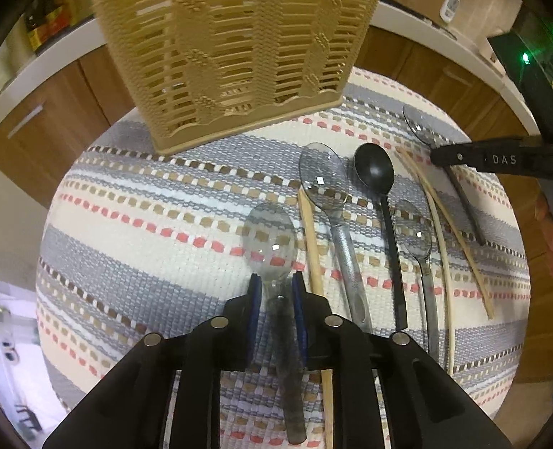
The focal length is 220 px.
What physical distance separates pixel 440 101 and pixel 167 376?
2.395 ft

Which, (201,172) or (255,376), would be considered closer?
(255,376)

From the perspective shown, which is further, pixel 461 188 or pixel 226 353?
pixel 461 188

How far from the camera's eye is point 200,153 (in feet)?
0.526

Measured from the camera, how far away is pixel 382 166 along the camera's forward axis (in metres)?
0.148

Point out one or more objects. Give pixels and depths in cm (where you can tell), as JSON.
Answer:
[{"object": "striped woven cloth", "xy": [152, 211], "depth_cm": 14.1}, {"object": "clear plastic spoon", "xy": [269, 236]}, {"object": "tan slotted utensil basket", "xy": [235, 60], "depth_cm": 10.7}, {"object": "black spoon", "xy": [376, 171], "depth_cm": 14.7}]

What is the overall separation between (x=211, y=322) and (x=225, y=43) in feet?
0.464

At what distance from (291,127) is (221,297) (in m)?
0.145

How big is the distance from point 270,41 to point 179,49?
2.16 inches

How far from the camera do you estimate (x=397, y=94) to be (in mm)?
214

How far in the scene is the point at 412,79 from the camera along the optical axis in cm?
35.3

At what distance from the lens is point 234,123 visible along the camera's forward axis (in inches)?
6.31

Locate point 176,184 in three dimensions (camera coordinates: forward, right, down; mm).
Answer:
(150, -74, -30)

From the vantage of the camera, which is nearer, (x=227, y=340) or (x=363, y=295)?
(x=227, y=340)

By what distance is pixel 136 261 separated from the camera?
12.8cm

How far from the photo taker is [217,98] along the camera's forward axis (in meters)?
0.130

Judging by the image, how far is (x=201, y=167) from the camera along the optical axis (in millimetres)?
155

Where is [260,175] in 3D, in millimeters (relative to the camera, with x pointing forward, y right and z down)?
(156, -12, -35)
